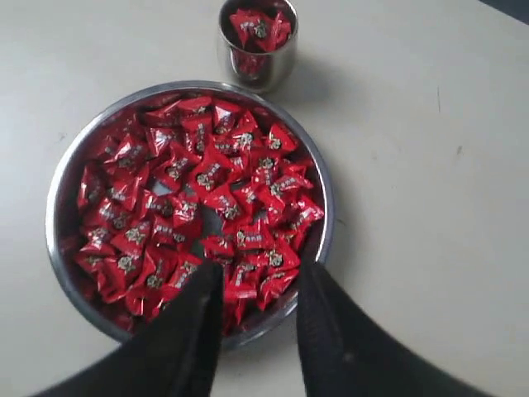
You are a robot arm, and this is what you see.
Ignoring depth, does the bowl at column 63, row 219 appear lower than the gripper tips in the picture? no
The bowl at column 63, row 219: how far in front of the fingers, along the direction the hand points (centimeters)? 20.4 centimeters
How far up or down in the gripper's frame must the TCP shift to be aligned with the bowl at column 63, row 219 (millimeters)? 76 millimeters down
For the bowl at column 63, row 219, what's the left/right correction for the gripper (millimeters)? 161 millimeters to the left
